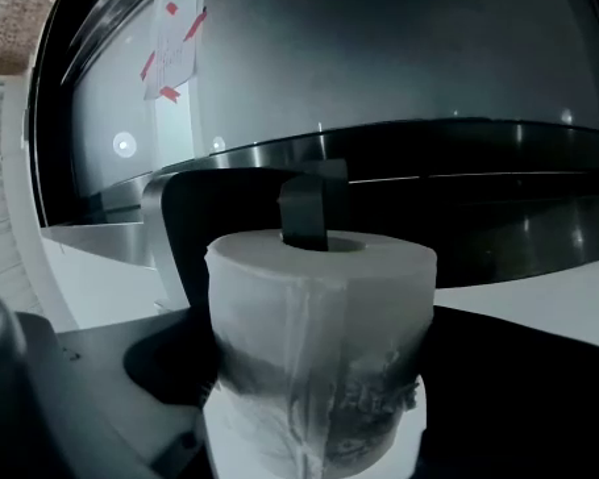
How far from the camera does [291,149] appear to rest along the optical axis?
0.370 m

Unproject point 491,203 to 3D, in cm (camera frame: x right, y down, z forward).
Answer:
(34.8, -5.6, 26.2)

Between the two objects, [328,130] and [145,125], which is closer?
[328,130]

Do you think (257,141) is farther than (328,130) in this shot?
Yes

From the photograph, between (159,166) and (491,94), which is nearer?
(491,94)

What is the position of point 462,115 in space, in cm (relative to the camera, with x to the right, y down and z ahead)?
(28.9, -21.6, 24.1)

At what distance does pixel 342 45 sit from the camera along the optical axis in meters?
0.262

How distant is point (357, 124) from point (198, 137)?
382 millimetres

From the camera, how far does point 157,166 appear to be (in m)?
0.516

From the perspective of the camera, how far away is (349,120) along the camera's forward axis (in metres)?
0.315

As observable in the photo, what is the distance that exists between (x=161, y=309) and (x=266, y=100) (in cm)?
49.9

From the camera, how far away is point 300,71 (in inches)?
12.05

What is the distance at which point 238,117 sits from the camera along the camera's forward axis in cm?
38.1

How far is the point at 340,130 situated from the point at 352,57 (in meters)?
0.147

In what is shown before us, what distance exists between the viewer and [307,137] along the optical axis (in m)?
0.351

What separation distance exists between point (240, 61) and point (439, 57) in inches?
16.16

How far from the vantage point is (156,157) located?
1.664ft

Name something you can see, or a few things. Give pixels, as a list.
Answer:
- dark holder bar [304,209]
- white toilet paper roll [320,338]
- taped notice [174,41]
